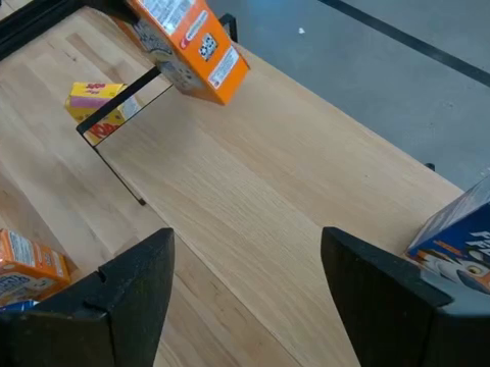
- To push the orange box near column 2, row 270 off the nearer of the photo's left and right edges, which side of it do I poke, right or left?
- right
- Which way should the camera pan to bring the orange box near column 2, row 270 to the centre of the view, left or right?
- left
